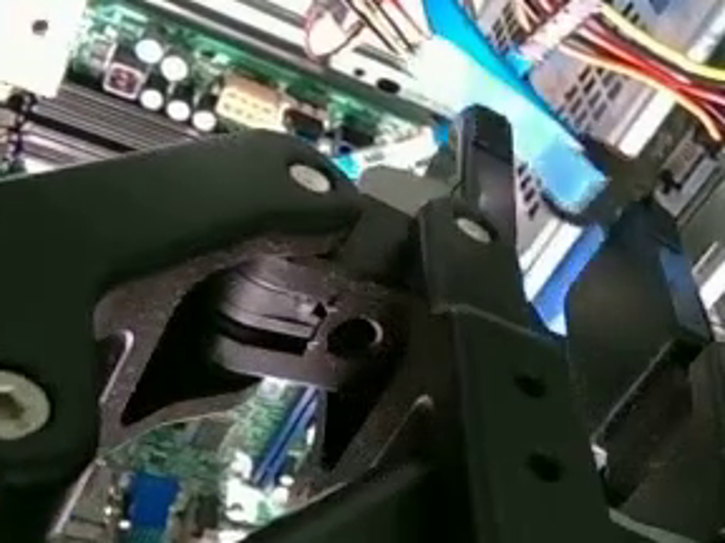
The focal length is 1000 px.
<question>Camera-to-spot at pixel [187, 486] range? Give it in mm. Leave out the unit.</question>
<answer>492</answer>
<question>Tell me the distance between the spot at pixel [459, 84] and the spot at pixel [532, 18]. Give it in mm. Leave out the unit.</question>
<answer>43</answer>
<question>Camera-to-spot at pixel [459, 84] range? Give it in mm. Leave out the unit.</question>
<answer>158</answer>
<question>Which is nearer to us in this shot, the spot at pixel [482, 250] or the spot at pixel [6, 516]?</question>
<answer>spot at pixel [6, 516]</answer>
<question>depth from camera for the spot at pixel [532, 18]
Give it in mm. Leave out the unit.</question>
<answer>192</answer>
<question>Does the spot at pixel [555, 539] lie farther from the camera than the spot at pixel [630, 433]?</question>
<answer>no</answer>
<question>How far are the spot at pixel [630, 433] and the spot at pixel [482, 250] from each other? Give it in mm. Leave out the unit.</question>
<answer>31</answer>
